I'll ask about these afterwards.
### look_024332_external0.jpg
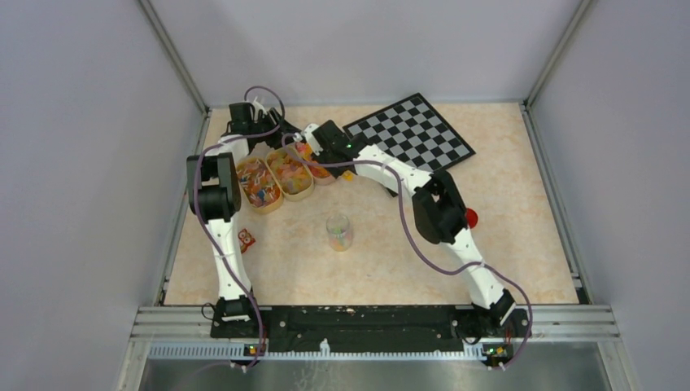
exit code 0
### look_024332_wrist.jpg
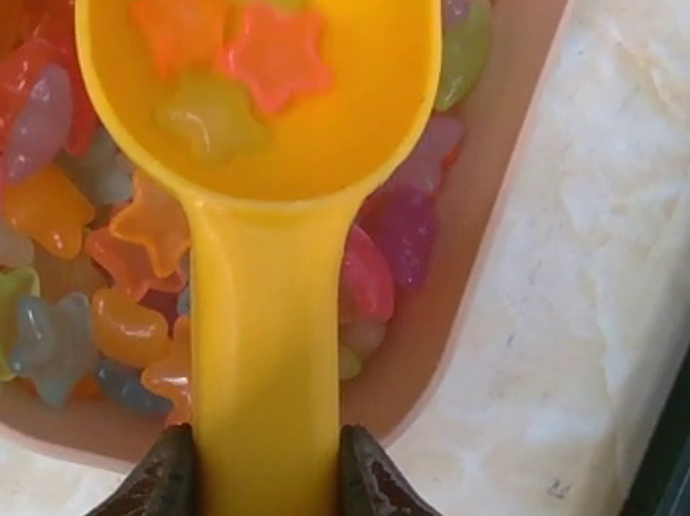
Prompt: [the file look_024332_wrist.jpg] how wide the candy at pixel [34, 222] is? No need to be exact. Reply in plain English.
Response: About 15 mm.

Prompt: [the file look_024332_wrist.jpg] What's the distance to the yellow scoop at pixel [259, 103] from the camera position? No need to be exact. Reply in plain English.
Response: The yellow scoop at pixel [259, 103] sits about 140 mm away.

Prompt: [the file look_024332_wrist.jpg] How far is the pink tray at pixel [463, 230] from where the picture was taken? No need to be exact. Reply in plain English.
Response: Somewhere near 163 mm.

